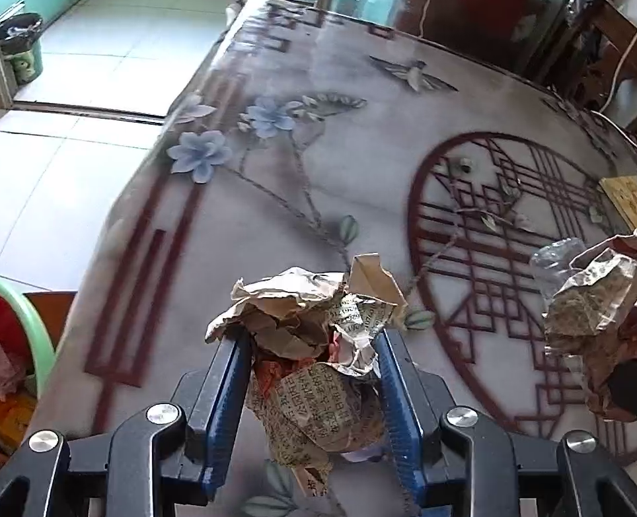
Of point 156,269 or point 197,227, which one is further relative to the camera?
point 197,227

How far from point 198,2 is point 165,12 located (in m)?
0.235

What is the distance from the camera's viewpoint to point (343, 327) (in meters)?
0.121

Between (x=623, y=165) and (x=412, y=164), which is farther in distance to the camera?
(x=623, y=165)

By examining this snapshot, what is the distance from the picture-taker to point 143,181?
322mm

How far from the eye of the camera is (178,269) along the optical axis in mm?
287

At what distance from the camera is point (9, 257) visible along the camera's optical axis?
3.204ft

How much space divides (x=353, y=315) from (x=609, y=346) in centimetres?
9.6

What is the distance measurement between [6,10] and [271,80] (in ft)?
6.074

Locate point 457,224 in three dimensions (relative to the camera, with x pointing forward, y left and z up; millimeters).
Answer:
(376, -134, 31)

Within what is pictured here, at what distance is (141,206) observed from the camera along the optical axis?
0.307m

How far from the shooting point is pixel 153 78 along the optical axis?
5.001 ft

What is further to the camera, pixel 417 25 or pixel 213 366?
pixel 417 25

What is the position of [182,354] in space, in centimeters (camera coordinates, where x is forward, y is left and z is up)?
(25.4, 8.9, -6.5)

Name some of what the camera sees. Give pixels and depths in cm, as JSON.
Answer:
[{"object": "flower-and-lattice printed cloth", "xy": [307, 156], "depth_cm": 37.8}]

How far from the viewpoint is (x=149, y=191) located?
0.316 m

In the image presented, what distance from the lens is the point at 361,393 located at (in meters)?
0.119

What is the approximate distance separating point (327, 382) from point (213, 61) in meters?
0.438
